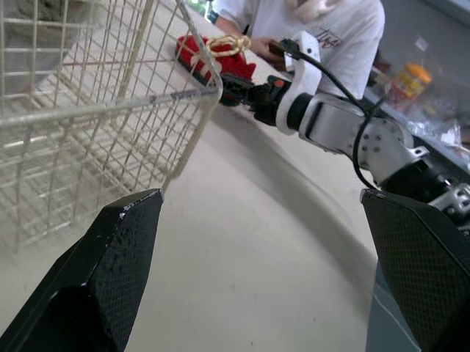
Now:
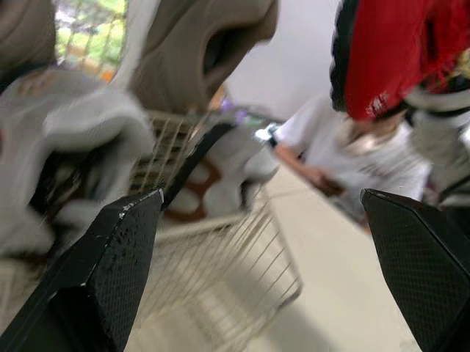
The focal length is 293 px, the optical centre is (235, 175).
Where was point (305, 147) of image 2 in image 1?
[250, 18]
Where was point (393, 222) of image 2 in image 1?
on the gripper
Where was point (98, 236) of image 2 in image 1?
on the gripper
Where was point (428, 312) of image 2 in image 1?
on the gripper
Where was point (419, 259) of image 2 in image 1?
on the gripper
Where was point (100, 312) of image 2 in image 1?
on the gripper
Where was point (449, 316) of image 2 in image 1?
on the gripper
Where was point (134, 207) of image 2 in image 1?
on the gripper
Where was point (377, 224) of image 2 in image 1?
on the gripper
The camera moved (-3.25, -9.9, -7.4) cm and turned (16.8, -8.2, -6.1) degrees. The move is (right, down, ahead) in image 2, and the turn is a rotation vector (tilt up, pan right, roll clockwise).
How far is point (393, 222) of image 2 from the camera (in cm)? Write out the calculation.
In image 1: it moves with the camera, so can't triangulate
Estimated depth ≈ 8.3 cm
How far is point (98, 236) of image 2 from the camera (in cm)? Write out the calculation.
In image 1: it moves with the camera, so can't triangulate
Estimated depth ≈ 6.5 cm
